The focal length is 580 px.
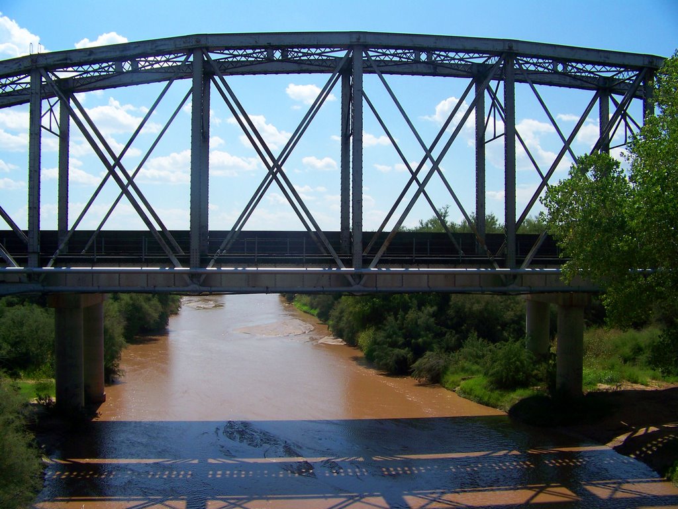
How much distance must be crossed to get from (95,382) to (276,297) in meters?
55.1

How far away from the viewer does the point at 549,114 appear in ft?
57.5

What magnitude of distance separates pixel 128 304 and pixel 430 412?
951 inches

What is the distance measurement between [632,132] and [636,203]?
7.34 m

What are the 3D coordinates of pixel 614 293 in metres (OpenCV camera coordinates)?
(6.17, 0.87, 12.99)

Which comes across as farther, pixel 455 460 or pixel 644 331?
pixel 644 331

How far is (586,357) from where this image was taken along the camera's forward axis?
997 inches

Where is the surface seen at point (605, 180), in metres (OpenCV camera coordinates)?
(6.00, -1.66, 13.06)

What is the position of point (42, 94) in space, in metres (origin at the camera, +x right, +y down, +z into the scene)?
(-9.10, -4.91, 17.83)

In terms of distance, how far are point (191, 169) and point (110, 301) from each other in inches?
832

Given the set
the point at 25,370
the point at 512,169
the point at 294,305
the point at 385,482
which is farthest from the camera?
the point at 294,305

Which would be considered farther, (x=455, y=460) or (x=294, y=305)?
(x=294, y=305)

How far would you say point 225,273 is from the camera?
51.5 feet

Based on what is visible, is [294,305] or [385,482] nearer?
[385,482]

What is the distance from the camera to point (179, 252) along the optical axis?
58.4 ft

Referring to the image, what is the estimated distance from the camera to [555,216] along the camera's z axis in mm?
14008

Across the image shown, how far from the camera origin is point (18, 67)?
53.5 ft

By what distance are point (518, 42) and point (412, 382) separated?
50.8ft

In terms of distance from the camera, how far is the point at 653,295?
12.6 meters

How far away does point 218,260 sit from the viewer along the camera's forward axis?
55.9 ft

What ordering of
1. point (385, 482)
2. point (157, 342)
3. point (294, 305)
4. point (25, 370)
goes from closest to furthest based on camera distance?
point (385, 482) < point (25, 370) < point (157, 342) < point (294, 305)

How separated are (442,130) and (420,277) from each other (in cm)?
425

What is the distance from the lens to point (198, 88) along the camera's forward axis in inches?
626
